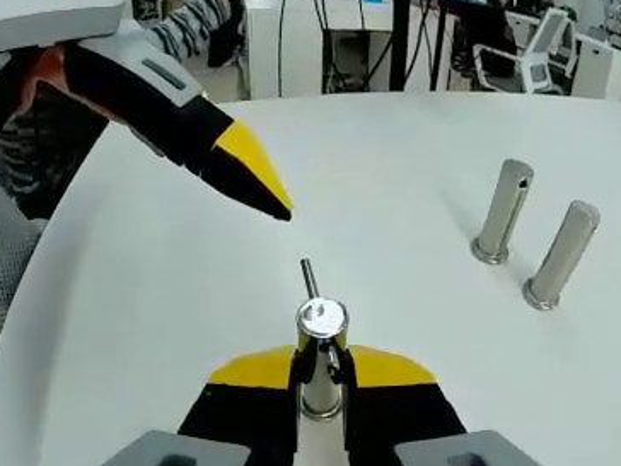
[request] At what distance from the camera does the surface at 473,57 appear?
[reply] 174.5 centimetres
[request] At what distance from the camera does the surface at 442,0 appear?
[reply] 137.9 centimetres
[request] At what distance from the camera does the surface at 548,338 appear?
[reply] 16.2 centimetres
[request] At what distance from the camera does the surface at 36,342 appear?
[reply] 15.2 centimetres
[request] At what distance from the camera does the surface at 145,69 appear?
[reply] 14.3 centimetres
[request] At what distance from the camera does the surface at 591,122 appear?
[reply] 43.5 centimetres
